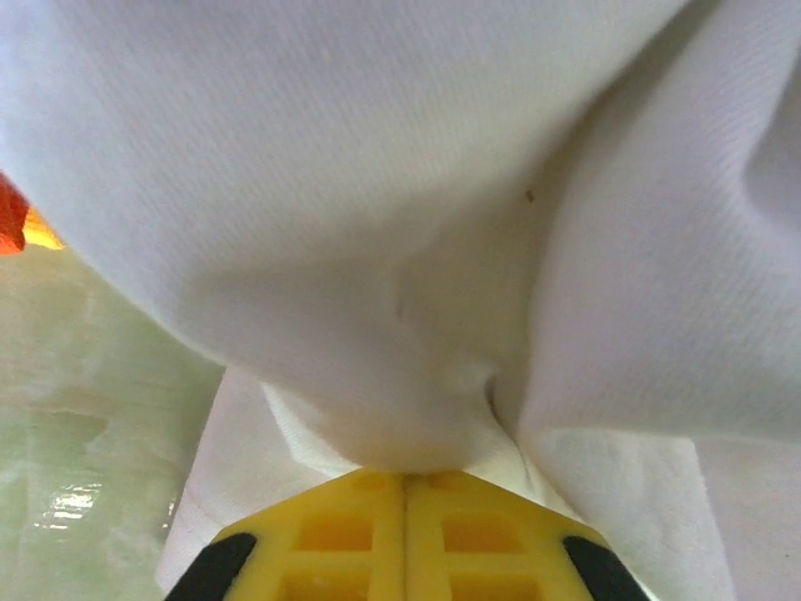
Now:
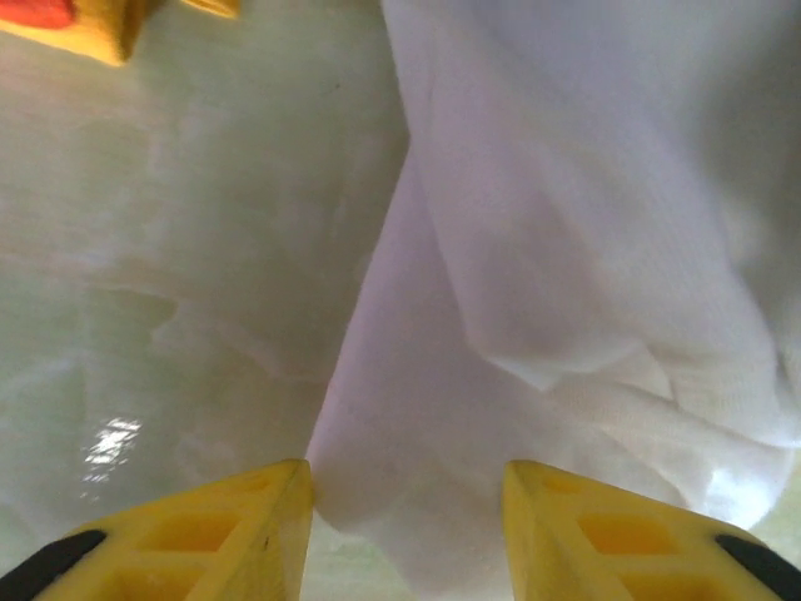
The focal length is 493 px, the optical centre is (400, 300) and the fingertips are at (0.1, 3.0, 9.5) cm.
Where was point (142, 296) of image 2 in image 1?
[79, 416]
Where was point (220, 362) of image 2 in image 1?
[145, 466]
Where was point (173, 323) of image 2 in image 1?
[104, 437]
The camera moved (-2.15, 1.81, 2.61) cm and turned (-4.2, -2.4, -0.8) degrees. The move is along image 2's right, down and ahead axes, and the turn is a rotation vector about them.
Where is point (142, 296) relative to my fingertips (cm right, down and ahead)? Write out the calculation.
Match in image 1: (79, 416)
Lens distortion: small
With the camera's turn undone = (79, 416) rotated by (4.2, 2.4, 0.8) degrees = (111, 372)
Disparity in y = 372 - 296 = 76 px
Pixels from centre = 372 - 300 = 72 px
Depth = (focal length * move down - pixels from centre * move ahead) / disparity = (493 * 1.81 - 72 * 2.61) / 76 = (892.33 - 187.92) / 76 = 704.41 / 76 = 9.3 cm
Right of the camera = (x - centre x) * depth / focal length = (142 - 400) * 9.3 / 493 = -4.9 cm
Down from the camera = (y - centre y) * depth / focal length = (296 - 300) * 9.3 / 493 = -0.1 cm
From the fingertips = (right, down, depth) - fingertips = (-4.9, -0.1, 9.3) - (0.1, 3.0, 9.5) = (-5.0, -3.1, -0.2) cm
Between the fingers? no
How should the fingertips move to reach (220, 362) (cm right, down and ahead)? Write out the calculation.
Match in image 1: (145, 466)
Lens distortion: small
With the camera's turn undone = (145, 466) rotated by (4.2, 2.4, 0.8) degrees = (174, 421)
Disparity in y = 421 - 362 = 59 px
Pixels from centre = 421 - 300 = 121 px
Depth = (focal length * move down - pixels from centre * move ahead) / disparity = (493 * 1.81 - 121 * 2.61) / 59 = (892.33 - 315.81) / 59 = 576.52 / 59 = 9.8 cm
Right of the camera = (x - centre x) * depth / focal length = (220 - 400) * 9.8 / 493 = -3.6 cm
Down from the camera = (y - centre y) * depth / focal length = (362 - 300) * 9.8 / 493 = 1.2 cm
From the fingertips = (right, down, depth) - fingertips = (-3.6, 1.2, 9.8) - (0.1, 3.0, 9.5) = (-3.7, -1.8, 0.3) cm
Between the fingers? maybe
